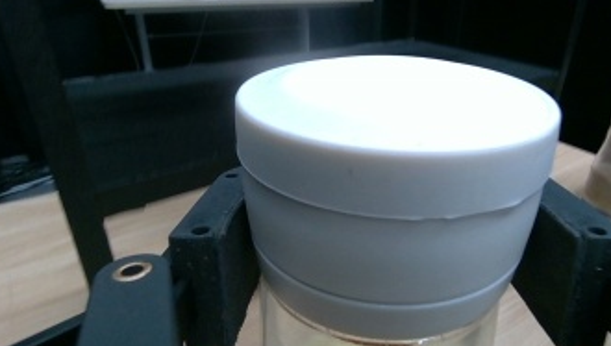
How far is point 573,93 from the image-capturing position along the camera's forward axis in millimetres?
1163

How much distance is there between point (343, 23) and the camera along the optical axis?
1967mm

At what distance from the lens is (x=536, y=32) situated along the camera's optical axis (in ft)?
4.07

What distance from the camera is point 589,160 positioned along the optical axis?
0.46m

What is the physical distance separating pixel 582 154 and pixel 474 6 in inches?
44.54

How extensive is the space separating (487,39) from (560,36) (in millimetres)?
261

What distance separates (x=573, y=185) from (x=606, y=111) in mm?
924

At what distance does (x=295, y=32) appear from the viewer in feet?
6.39

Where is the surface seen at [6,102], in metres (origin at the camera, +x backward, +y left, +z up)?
(-1.889, 1.323, 0.313)

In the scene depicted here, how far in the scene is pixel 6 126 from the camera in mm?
1901

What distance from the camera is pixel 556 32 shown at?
1.18m

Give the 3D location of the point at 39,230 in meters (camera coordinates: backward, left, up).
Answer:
(-0.361, 0.226, -0.049)

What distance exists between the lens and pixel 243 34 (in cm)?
183.9

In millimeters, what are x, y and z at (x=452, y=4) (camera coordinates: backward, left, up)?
(-1469, -556, 637)

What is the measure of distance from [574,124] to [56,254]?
1.35m

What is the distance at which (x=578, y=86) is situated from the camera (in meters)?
1.15

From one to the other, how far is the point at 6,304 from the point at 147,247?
9.1 cm
